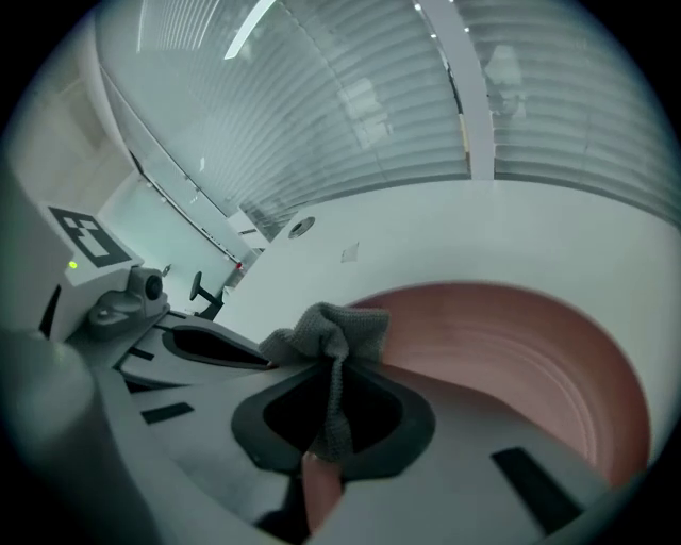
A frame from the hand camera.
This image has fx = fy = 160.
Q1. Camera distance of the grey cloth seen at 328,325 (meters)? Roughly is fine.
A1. 0.11

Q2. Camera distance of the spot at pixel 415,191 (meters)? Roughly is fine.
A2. 0.20

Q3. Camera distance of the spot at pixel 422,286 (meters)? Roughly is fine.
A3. 0.08

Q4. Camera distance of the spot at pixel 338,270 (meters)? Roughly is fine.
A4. 0.18

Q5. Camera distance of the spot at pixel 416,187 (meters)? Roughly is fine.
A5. 0.21

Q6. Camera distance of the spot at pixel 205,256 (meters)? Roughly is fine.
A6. 1.60

